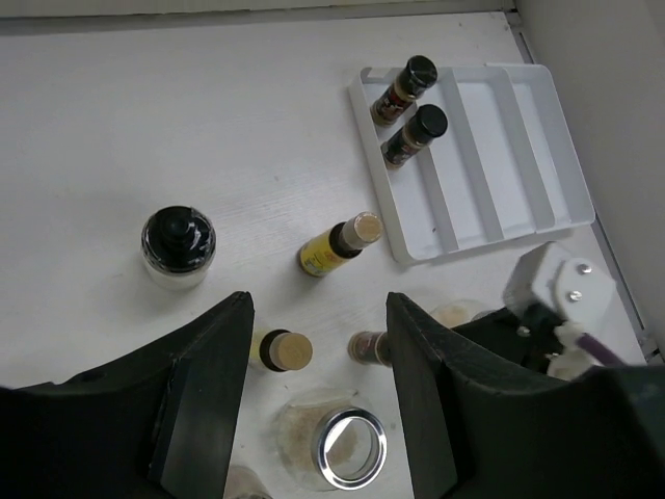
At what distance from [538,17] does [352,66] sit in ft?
1.384

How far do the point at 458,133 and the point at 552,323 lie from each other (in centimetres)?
46.6

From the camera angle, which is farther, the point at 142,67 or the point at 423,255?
the point at 423,255

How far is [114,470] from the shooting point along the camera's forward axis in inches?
2.41

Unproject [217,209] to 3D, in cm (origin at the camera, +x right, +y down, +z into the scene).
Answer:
(-13.3, -5.2, 45.8)

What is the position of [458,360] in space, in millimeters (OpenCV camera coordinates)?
(25, 21, 83)

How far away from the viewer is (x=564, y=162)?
65.5cm

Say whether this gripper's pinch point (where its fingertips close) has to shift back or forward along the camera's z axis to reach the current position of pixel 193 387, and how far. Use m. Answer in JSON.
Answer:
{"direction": "back", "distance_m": 0.062}

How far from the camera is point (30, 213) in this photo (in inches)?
15.41

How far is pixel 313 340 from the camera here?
18.45 inches

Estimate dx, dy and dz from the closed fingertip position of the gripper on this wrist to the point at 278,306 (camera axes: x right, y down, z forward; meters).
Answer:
(-0.058, 0.041, 0.313)

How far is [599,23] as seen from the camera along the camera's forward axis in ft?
2.177

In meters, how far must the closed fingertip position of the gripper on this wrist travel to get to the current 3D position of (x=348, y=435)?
0.255

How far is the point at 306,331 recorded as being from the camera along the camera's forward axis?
46.8 centimetres

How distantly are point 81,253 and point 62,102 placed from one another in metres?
0.163

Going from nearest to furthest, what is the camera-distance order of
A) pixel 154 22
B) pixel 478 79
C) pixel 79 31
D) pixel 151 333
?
pixel 151 333 → pixel 79 31 → pixel 154 22 → pixel 478 79

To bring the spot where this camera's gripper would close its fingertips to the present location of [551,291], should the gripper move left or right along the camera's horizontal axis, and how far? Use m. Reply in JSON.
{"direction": "right", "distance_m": 0.113}

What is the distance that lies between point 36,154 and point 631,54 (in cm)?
83.4

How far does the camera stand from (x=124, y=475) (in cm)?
6.4

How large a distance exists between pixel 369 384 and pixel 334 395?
47mm

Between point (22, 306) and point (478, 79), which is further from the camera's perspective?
point (478, 79)

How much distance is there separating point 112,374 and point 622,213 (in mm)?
826

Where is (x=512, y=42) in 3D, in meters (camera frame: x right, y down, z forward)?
(0.308, -0.370, 0.699)

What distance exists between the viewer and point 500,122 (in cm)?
64.2

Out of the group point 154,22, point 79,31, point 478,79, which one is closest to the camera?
point 79,31

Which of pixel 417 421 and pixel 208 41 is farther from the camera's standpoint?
pixel 208 41

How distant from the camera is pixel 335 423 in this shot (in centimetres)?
35.4
